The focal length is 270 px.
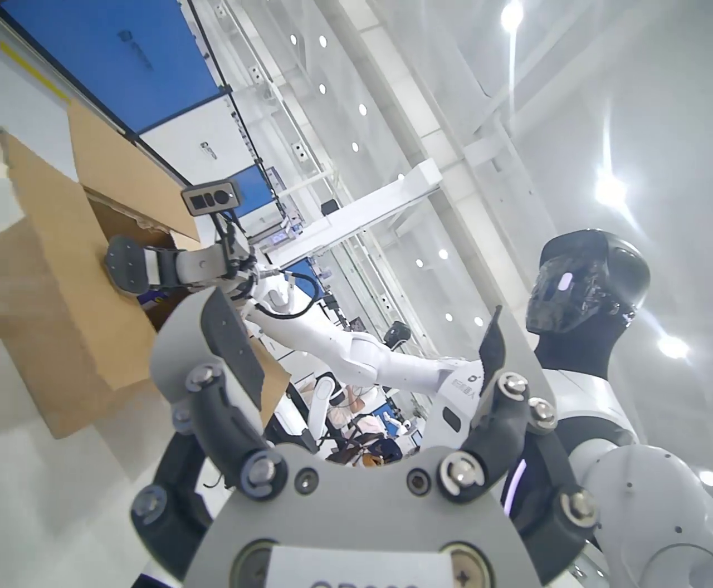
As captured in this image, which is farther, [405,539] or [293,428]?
[293,428]

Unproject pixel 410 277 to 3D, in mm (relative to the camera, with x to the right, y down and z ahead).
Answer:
(1282, -453, 7332)

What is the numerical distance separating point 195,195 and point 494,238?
225.09 inches

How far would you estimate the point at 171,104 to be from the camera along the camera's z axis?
2381mm

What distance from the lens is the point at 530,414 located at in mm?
74

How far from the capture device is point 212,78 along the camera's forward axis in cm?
233.8

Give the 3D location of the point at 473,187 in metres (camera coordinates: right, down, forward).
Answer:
(2.106, -2.038, 5.091)

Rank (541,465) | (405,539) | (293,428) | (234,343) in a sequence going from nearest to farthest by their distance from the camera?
1. (405,539)
2. (541,465)
3. (234,343)
4. (293,428)

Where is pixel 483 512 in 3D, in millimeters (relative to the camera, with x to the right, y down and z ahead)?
(25, 46, 53)

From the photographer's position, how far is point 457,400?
46.7 cm

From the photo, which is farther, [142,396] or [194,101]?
[194,101]

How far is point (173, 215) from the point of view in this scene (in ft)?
1.54

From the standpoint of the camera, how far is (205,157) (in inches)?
127.28

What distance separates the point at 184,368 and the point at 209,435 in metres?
0.03

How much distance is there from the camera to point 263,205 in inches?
194.02

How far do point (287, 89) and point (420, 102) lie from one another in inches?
137.17

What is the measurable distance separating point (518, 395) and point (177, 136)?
380.3cm

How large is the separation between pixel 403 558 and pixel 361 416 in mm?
3314

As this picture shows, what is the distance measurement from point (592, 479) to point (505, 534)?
0.35 meters

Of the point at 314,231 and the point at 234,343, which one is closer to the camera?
the point at 234,343

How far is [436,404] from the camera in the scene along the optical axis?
0.54 meters

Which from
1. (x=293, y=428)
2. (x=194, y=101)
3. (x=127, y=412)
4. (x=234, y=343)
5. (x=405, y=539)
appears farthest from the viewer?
(x=194, y=101)

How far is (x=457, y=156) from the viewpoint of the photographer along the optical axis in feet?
16.36
